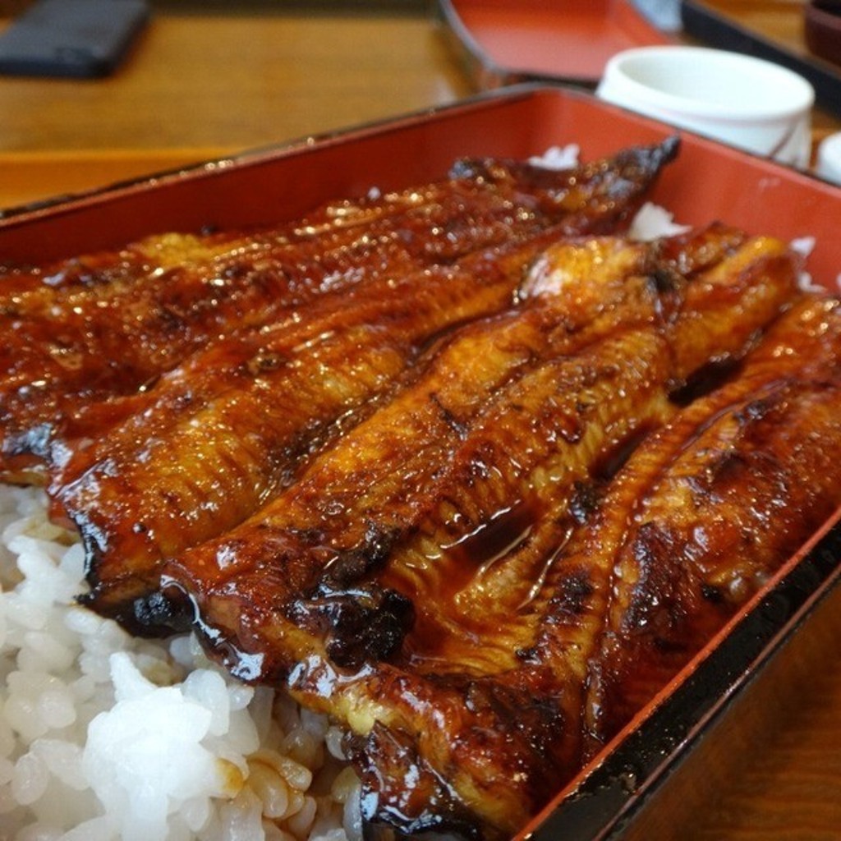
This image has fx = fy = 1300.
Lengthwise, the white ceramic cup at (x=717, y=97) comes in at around 7 cm.
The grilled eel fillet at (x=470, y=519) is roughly 6 cm across.
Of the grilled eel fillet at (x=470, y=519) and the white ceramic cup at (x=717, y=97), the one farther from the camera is the white ceramic cup.
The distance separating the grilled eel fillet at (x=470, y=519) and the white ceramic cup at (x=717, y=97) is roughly 24 cm.
